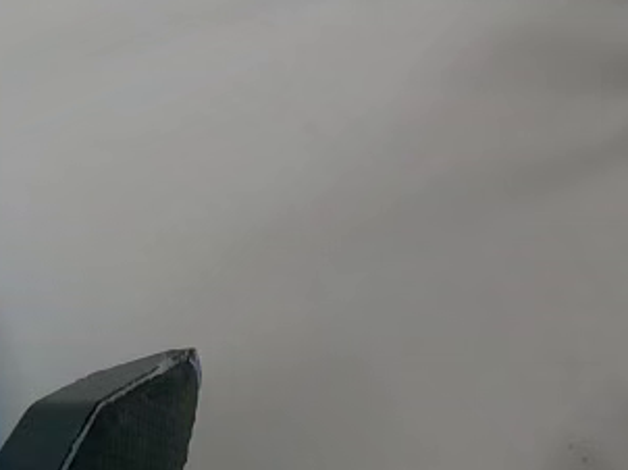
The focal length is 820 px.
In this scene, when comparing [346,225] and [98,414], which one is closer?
[98,414]

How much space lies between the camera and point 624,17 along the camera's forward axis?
0.193m

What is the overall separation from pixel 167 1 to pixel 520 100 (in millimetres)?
108

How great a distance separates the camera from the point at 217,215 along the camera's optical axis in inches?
7.12

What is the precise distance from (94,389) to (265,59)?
0.143 m

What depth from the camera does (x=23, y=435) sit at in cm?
7.4

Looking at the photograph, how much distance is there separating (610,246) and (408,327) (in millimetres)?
42

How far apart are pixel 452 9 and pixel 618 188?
2.85 inches

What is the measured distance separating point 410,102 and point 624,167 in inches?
2.03

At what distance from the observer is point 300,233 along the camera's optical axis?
0.566 ft

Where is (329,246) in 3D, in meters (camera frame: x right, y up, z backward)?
(0.003, -0.003, -0.168)

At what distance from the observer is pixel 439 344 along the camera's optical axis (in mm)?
146

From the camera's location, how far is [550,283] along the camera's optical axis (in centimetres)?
14.9

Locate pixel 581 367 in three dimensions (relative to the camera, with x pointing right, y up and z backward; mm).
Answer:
(46, -23, -136)

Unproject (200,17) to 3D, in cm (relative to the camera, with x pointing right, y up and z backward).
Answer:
(-3.0, 5.8, -23.0)

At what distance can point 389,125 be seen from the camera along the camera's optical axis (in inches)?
7.39

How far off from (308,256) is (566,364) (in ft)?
0.186

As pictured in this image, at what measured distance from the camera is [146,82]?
21.7cm

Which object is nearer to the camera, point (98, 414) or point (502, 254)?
point (98, 414)

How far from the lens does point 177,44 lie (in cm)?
22.5
